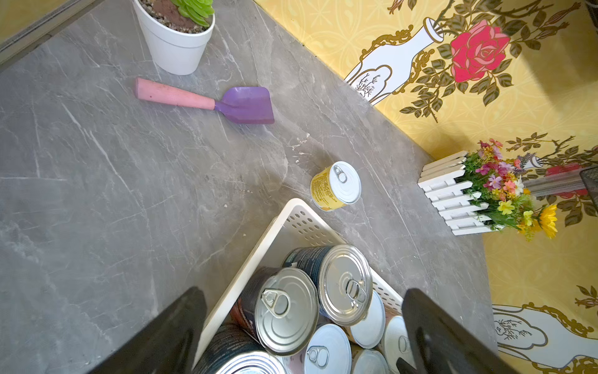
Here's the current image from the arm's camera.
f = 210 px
left/right shift for the basket near <297, 229> (centimeters; count right as positive) ... -0.4
lateral correction for the yellow can near <335, 187> ... right
sideways move to the small potted succulent near <175, 22> (centimeters; use signs: + is right) ... -16.2
the pink handle near <150, 91> side relative to gripper (left/right) ... left
